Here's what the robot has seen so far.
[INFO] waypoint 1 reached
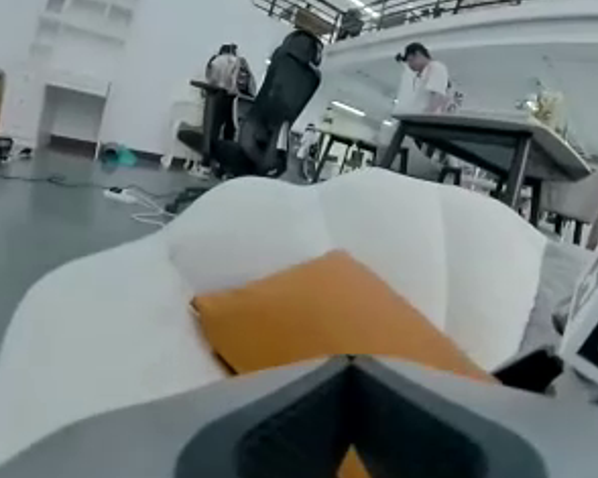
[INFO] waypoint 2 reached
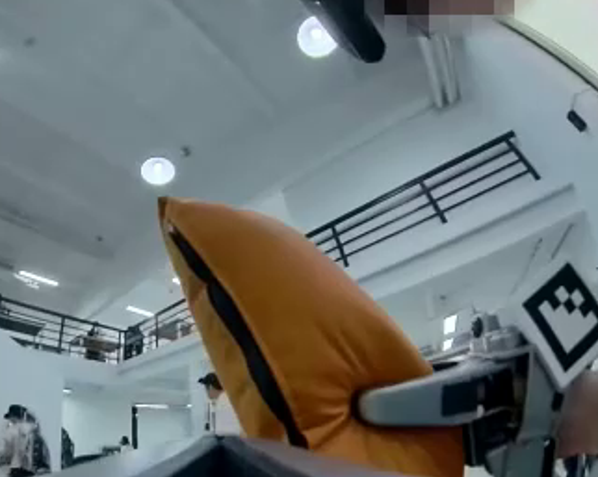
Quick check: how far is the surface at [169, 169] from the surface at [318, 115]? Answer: Straight-line distance, the surface at [169, 169] to the surface at [318, 115]: 2.615 metres.
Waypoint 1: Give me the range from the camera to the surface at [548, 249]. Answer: The image puts the surface at [548, 249] at a depth of 0.471 metres.
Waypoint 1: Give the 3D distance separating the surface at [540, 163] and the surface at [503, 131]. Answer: The surface at [540, 163] and the surface at [503, 131] are 0.317 metres apart.
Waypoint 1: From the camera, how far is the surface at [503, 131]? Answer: In camera coordinates, the surface at [503, 131] has a depth of 0.732 metres.
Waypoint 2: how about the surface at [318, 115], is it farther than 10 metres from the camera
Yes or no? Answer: No
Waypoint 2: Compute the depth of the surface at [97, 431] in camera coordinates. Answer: Seen from the camera, the surface at [97, 431] lies at a depth of 4.138 metres.
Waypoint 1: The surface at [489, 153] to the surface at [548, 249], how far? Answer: The real-world distance between the surface at [489, 153] and the surface at [548, 249] is approximately 0.893 metres.
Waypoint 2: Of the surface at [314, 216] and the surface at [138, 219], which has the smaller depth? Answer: Measured from the camera, the closer of the surface at [314, 216] and the surface at [138, 219] is the surface at [314, 216].
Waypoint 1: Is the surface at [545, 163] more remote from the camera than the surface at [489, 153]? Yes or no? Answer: No
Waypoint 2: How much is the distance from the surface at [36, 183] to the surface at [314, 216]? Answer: The actual distance between the surface at [36, 183] and the surface at [314, 216] is close to 5.435 metres.
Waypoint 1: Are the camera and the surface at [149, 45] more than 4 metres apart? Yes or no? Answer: No
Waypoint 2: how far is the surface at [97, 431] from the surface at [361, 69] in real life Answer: The distance of the surface at [361, 69] from the surface at [97, 431] is about 8.894 metres.
